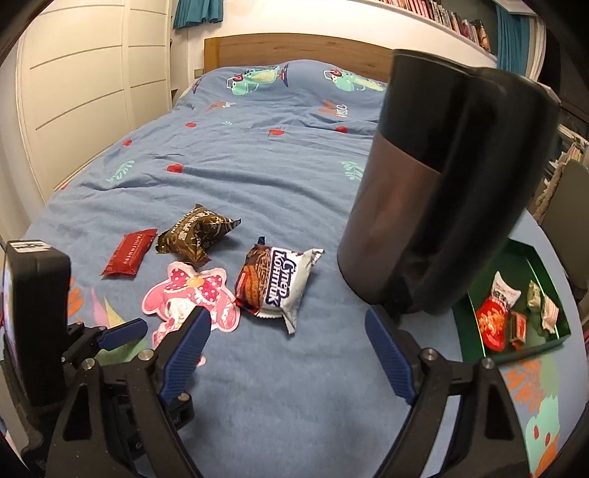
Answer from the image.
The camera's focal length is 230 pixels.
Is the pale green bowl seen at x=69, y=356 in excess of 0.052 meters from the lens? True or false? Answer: This image doesn't seem to have a pale green bowl in it.
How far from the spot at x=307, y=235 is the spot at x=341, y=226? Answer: 0.056 meters
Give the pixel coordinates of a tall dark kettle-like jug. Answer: x=441, y=191
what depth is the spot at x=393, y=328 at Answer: 0.090 meters
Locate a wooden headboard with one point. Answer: x=294, y=51
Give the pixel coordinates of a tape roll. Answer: This image doesn't seem to have a tape roll in it.
